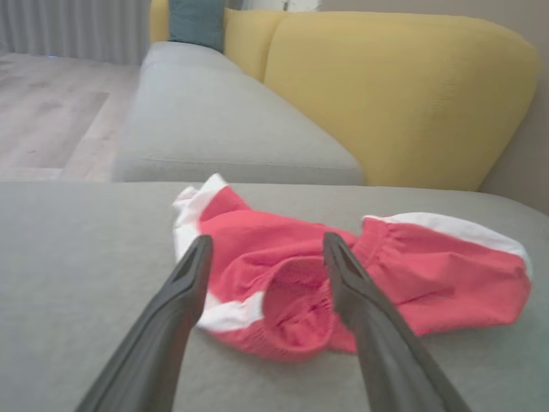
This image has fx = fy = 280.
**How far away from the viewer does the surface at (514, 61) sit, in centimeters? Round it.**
58 cm

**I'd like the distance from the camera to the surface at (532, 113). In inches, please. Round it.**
26 in

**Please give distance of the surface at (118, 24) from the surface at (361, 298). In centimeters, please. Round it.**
376 cm

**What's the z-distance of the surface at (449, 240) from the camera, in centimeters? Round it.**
24 cm

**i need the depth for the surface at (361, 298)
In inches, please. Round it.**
3 in

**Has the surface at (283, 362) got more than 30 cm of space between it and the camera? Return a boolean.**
false

